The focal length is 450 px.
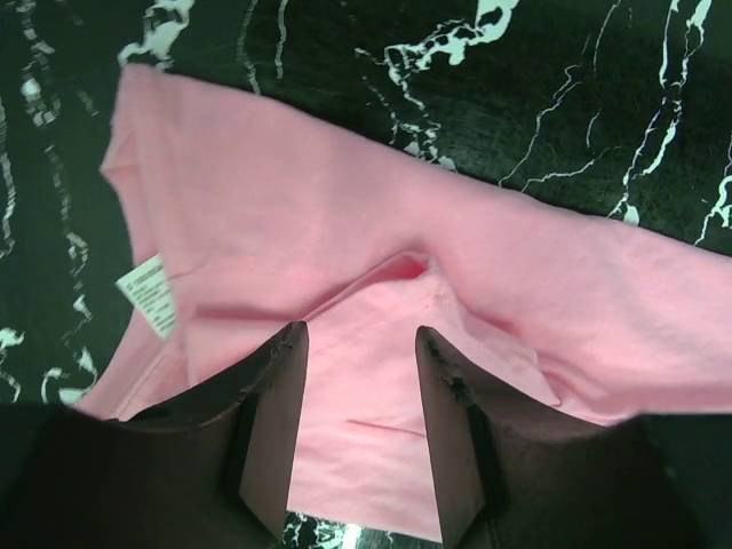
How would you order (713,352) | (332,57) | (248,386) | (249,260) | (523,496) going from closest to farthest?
(523,496) → (248,386) → (332,57) → (249,260) → (713,352)

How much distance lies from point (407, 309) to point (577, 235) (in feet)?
0.298

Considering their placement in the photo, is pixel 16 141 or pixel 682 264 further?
pixel 682 264

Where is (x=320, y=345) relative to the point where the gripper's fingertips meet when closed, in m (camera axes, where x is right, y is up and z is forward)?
(-0.021, -0.013, 0.068)

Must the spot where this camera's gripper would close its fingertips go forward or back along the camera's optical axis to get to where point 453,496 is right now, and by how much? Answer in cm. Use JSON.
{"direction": "back", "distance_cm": 5.8}

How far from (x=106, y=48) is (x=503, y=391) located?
0.212m

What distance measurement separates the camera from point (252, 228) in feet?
0.694

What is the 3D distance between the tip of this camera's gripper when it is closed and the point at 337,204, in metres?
0.082

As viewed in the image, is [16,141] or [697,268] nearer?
[16,141]

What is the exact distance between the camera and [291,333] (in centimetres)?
13.1

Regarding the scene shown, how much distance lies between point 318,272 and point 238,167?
0.061 m

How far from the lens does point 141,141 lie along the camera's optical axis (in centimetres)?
20.0

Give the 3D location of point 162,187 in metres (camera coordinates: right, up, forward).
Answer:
(-0.094, 0.042, 0.204)

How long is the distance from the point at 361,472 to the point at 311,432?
0.140 ft

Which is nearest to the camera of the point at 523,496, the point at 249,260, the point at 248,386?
the point at 523,496

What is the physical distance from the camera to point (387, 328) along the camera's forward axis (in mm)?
213

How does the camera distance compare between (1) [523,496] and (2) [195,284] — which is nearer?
(1) [523,496]

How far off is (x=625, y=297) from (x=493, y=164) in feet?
0.322

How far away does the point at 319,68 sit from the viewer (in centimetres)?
19.7

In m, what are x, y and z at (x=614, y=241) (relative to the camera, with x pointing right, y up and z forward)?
(0.123, 0.018, 0.220)

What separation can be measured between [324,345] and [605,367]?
0.152m

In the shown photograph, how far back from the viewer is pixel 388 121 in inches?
8.12

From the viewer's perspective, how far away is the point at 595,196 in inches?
8.75

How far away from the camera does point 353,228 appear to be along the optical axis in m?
0.213

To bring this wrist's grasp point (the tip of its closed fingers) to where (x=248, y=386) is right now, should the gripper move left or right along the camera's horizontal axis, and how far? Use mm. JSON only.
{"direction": "left", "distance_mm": 22}

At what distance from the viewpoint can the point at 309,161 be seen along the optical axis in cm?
20.3

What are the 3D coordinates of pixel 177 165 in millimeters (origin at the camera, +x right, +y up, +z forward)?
(-86, 51, 201)
